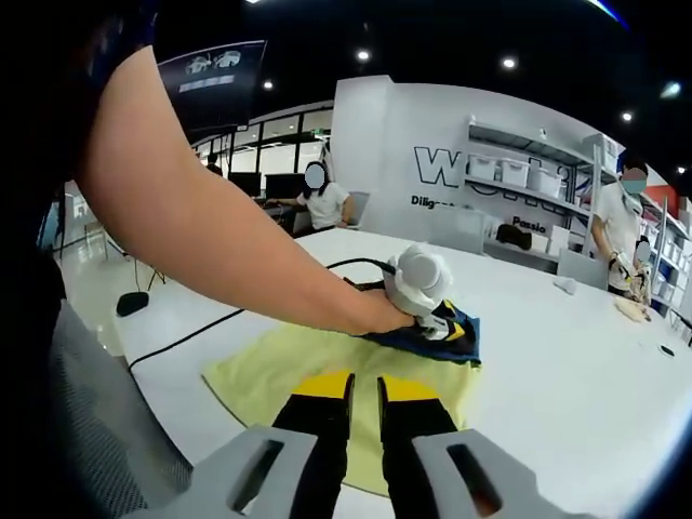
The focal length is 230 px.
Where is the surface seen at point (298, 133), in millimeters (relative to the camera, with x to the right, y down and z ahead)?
(-1045, -2383, 3340)

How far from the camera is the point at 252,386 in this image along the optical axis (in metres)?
0.24

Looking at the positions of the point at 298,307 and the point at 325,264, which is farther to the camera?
the point at 325,264

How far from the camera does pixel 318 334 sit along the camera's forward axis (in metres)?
0.36

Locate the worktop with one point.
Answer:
[562, 378]

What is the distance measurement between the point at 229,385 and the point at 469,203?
2.73m

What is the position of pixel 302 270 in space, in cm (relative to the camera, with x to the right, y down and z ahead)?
(-4.5, 0.0, 17.8)

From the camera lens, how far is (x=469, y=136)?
1.98 meters

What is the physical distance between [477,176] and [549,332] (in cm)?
184.8

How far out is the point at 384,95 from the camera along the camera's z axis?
7.018 feet

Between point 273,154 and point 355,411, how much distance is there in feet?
14.53

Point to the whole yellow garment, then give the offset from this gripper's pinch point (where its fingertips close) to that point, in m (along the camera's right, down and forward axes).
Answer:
(270, 378), offset (-0.128, 0.088, 0.134)

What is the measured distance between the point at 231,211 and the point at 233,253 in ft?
0.09

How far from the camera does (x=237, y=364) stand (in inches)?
10.71

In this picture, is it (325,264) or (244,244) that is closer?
(244,244)

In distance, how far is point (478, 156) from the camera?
5.670 ft

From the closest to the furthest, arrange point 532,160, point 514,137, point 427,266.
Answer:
point 427,266, point 514,137, point 532,160

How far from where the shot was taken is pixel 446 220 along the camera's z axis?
69.54 inches

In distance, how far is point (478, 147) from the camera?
2095 millimetres

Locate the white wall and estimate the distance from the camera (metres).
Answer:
(400, 141), 2.448 metres
